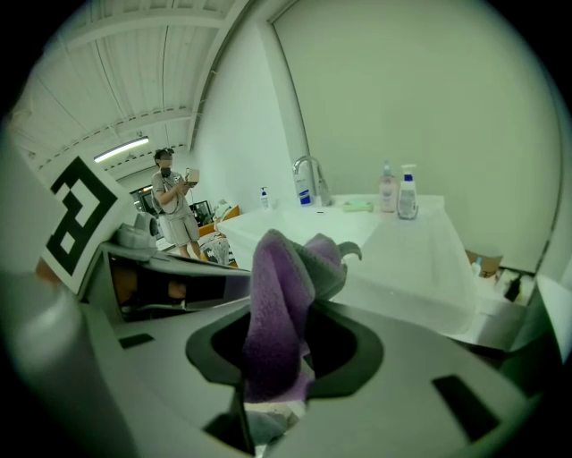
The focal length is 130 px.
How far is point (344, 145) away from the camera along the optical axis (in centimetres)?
68.4

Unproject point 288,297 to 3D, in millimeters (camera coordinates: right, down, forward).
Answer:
(0, 40, 76)

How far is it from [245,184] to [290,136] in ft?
2.56

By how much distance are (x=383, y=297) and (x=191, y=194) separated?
4.56 m

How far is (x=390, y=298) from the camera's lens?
137mm

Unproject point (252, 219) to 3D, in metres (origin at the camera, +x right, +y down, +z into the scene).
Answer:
(-0.204, -0.066, 0.773)

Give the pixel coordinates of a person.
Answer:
[174,210]

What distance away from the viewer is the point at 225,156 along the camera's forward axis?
1.52 meters

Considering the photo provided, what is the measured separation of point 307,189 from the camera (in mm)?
697

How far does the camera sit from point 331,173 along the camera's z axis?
0.83 m

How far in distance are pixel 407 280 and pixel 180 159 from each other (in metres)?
4.95

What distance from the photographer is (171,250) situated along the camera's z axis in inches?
122.60

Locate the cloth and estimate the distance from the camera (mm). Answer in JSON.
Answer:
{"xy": [279, 296], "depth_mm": 73}

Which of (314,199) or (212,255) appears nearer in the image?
(314,199)

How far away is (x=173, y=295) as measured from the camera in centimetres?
7.3

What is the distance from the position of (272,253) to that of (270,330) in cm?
4.5

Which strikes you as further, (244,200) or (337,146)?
(244,200)

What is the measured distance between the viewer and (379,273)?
0.548 ft
